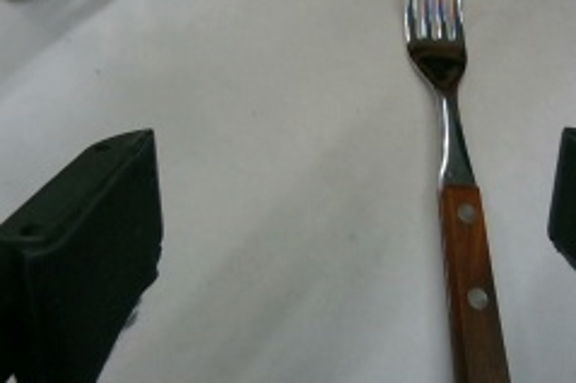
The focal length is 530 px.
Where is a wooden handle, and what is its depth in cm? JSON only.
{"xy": [475, 338], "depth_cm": 15.3}
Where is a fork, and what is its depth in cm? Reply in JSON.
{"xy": [435, 20], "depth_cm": 21.8}
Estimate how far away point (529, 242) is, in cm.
17.7
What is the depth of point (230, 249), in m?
0.17
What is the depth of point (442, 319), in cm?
16.4
